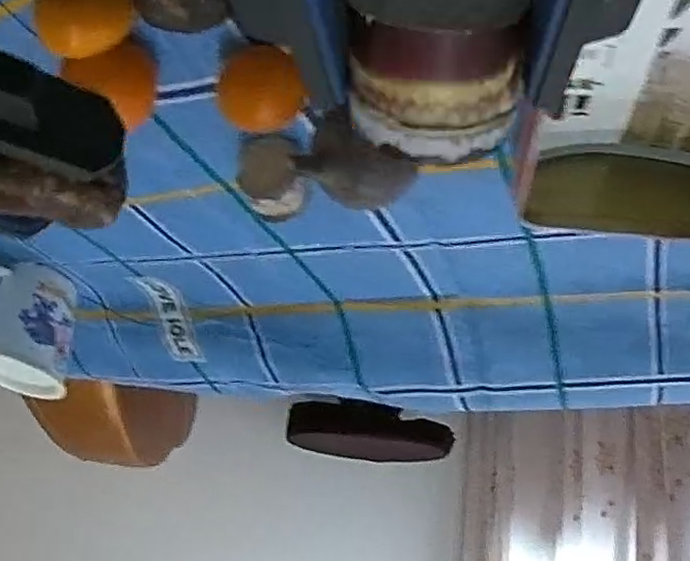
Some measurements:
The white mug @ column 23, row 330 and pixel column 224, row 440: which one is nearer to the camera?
white mug @ column 23, row 330
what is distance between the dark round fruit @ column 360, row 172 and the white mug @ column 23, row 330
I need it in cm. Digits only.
37.8
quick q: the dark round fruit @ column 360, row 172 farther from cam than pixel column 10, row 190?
Yes.
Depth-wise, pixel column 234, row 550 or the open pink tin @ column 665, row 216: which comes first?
open pink tin @ column 665, row 216
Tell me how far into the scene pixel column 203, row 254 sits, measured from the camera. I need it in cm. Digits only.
44.0
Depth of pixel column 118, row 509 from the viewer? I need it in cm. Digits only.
240.2
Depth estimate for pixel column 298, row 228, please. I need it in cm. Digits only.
38.6
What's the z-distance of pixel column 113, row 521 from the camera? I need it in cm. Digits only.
238.1
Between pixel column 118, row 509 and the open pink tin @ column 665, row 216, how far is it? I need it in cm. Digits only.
260.3
